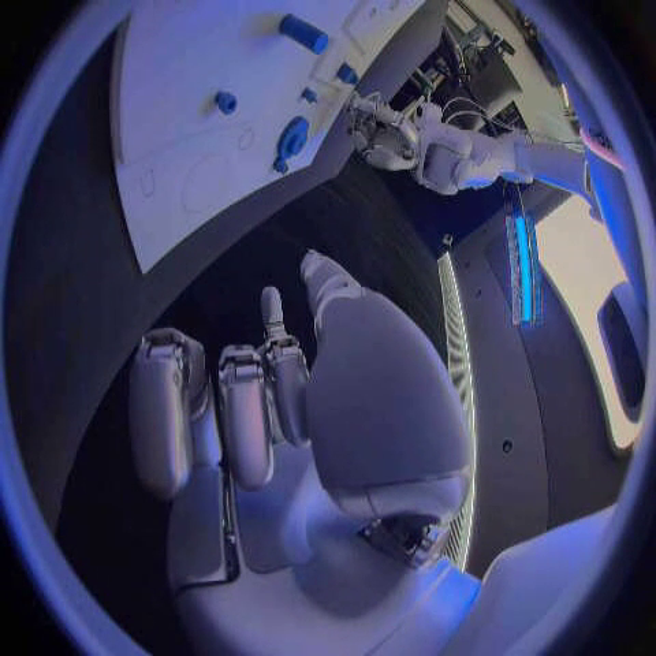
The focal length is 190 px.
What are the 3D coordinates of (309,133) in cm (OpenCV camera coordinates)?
(-2.8, -28.7, 26.8)

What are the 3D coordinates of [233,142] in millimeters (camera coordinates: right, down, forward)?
(-100, -160, 147)

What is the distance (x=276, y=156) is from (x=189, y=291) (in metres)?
0.241

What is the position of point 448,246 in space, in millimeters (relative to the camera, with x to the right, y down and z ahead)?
(2053, -1062, 2533)

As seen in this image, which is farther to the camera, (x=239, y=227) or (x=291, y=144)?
(x=239, y=227)

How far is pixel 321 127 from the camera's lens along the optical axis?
0.287 meters

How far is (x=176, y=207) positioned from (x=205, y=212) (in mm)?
54

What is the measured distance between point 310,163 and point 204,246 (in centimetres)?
30.9

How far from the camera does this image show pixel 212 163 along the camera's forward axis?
143 millimetres

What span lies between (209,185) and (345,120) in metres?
0.372

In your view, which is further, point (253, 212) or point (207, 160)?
point (253, 212)

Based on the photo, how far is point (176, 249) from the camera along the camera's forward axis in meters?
0.200

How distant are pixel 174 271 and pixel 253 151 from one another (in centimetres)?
17.9

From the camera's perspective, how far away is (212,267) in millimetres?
315

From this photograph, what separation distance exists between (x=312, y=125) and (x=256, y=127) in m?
0.151

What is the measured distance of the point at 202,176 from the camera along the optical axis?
145 millimetres

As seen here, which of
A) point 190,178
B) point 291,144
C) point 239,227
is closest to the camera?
point 190,178

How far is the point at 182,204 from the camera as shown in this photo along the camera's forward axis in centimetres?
14.3

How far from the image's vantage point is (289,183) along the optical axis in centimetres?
38.6

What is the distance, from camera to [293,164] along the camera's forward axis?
0.318 m

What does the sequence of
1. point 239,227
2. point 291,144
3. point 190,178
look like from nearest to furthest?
point 190,178
point 291,144
point 239,227

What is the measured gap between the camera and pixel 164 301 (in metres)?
0.222
